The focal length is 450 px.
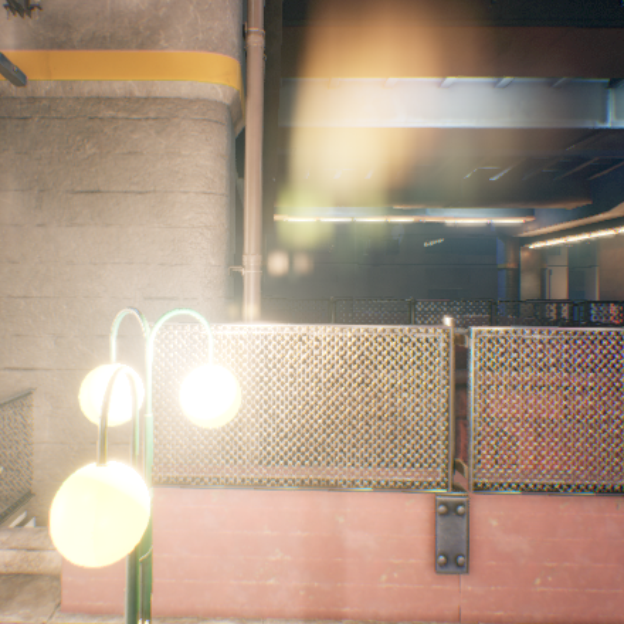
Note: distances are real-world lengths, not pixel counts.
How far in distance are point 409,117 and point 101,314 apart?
506 inches

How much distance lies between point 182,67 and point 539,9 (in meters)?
8.23

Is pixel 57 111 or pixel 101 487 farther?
pixel 57 111

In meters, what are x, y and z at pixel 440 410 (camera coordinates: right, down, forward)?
(0.89, 0.69, 3.40)

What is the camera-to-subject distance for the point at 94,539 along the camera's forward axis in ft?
3.91

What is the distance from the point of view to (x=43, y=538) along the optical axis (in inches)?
156

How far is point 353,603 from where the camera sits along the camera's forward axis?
359cm

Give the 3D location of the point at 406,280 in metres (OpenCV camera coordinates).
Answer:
(9.34, -3.44, 47.80)

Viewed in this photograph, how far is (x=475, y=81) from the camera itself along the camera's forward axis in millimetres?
14763

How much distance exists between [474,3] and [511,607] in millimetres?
10162

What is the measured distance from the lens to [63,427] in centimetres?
476

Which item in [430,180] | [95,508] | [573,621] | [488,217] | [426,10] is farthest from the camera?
[488,217]

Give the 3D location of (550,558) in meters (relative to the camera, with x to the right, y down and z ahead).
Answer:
(1.75, 1.82, 3.71)

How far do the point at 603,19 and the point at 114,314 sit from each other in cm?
1089

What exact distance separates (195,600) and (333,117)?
45.6 feet

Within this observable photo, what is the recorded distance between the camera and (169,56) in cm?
465

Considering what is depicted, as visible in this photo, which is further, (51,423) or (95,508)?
(51,423)

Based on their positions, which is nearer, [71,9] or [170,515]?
[170,515]

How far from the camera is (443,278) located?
48.7m

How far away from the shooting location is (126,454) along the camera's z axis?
4842 millimetres

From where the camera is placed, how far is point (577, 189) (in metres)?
27.0

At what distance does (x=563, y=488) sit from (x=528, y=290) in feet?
121

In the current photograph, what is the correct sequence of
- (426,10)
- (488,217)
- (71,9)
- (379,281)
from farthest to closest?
(379,281), (488,217), (426,10), (71,9)
